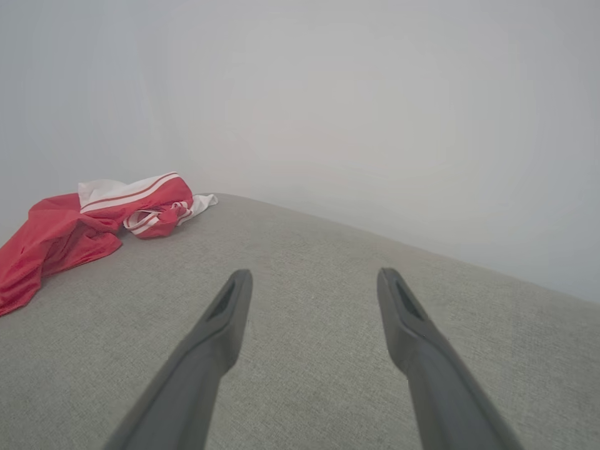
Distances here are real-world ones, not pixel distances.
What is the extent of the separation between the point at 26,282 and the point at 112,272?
0.093 metres

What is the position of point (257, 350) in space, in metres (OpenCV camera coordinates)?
(-0.037, 0.110, 0.271)

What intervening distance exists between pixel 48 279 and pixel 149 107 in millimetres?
667

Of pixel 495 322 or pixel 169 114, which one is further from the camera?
pixel 169 114

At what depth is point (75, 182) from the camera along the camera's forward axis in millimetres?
832

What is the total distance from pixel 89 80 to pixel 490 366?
1.017 m

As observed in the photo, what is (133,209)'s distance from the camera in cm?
47.1

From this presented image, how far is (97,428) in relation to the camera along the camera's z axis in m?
0.230

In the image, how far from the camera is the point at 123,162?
926 millimetres

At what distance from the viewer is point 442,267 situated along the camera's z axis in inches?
15.00

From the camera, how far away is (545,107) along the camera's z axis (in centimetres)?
40.1

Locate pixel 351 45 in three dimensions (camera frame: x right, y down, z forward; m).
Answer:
(0.085, -0.297, 0.507)

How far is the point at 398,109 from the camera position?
0.505 metres

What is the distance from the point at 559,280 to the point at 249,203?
528mm

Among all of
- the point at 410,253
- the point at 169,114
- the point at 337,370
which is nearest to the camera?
the point at 337,370

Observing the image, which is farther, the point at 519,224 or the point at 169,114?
the point at 169,114

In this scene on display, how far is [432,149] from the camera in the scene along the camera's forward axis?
1.645 ft

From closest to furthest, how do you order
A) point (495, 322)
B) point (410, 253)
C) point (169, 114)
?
point (495, 322) → point (410, 253) → point (169, 114)

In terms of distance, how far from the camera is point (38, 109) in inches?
28.78

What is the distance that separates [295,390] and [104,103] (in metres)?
0.921

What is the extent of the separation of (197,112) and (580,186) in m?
0.789

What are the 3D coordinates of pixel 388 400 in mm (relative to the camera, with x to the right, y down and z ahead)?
(66, 131, 228)

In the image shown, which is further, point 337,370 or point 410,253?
point 410,253
